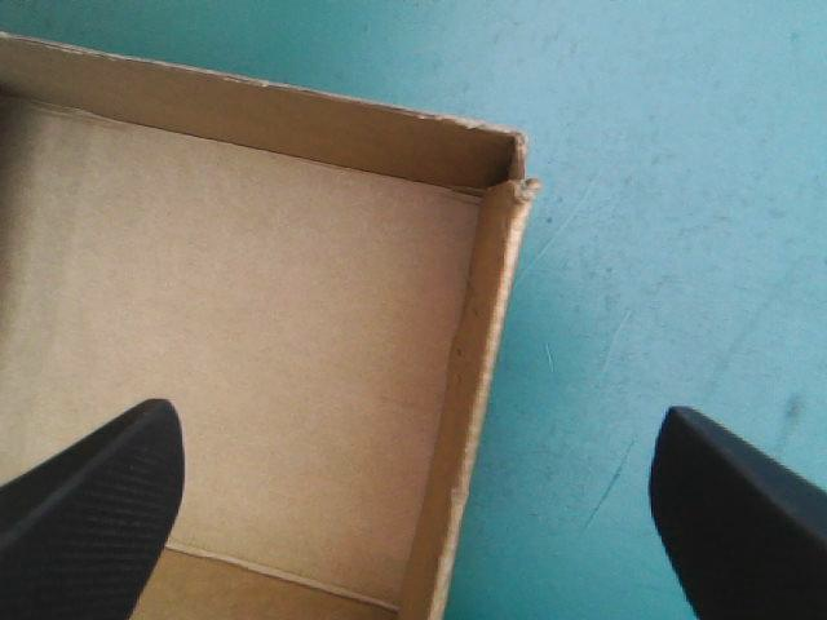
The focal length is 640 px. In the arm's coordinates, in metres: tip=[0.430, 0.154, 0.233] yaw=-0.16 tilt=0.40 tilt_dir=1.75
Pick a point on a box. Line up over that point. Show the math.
Box: pixel (279, 258)
Going straight down, the gripper lands at: (457, 370)
Gap right in the picture ≈ -0.079 m
Gap up in the picture ≈ 0.043 m
Picture right, in the arm's axes = (cos(yaw), sin(yaw)) = (cos(-0.16), sin(-0.16)) = (0.987, -0.159)
Picture up, in the arm's axes = (-sin(yaw), cos(yaw)) = (0.159, 0.987)
Move = gap right * picture right + gap up * picture up = -0.079 * (0.987, -0.159) + 0.043 * (0.159, 0.987) = (-0.071, 0.055) m
Target = tip + move = (0.430, 0.154) + (-0.071, 0.055) = (0.359, 0.209) m
Distance to move = sqrt((-0.071)^2 + 0.055^2) = 0.090 m
Lined up to begin with (within 0.02 m)? 0.090 >= 0.02, so no
